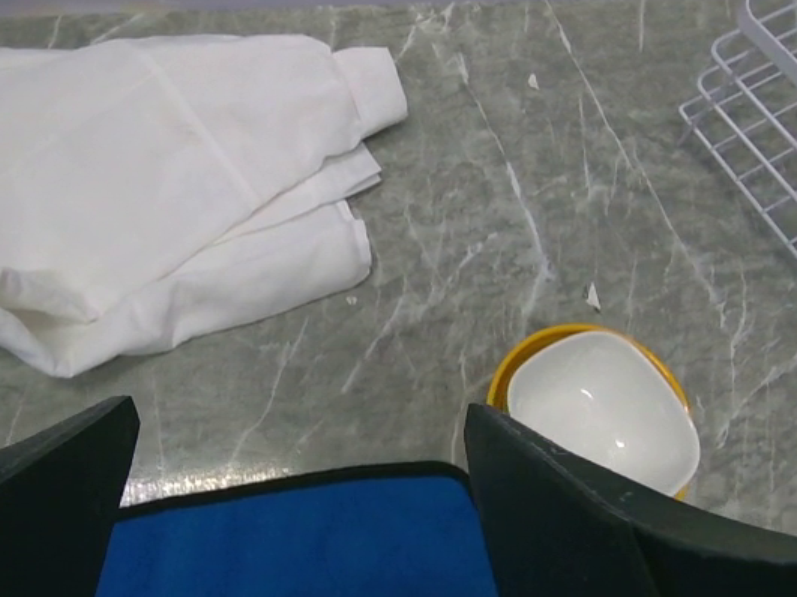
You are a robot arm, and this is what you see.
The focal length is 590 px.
To line up with the white cloth located at 95,204, should the gripper slide right or left? -> left
farther from the fingertips — the blue cloth located at 348,588 or the dish rack located at 766,48? -> the dish rack
With the blue cloth located at 348,588 as the goal, is the required motion of the white-inside bowl located at 586,392 to the left or to the right in the image? -> left
Down or up in the picture: which way must the dish rack located at 766,48 go to end up at the white-inside bowl located at 586,392? -> down
Does moving the gripper forward 0.1 meters result in the fingertips passing the white cloth located at 95,204? (yes/no) -> no
